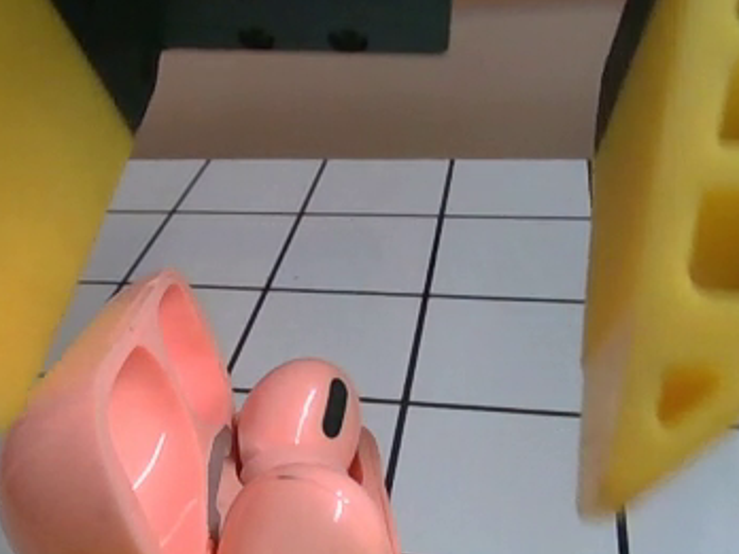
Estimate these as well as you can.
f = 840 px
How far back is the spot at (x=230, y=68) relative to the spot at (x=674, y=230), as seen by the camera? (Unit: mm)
Approx. 651 mm.
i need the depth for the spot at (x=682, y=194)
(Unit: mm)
Approx. 82 mm.
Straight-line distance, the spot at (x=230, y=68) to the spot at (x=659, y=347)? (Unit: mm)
Approx. 692 mm.
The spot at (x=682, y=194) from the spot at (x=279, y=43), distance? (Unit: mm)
Approx. 86 mm.
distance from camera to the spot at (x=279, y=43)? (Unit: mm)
Approx. 148 mm.
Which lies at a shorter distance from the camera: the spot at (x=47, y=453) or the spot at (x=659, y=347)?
The spot at (x=47, y=453).
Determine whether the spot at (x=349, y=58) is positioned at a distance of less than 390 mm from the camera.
No.
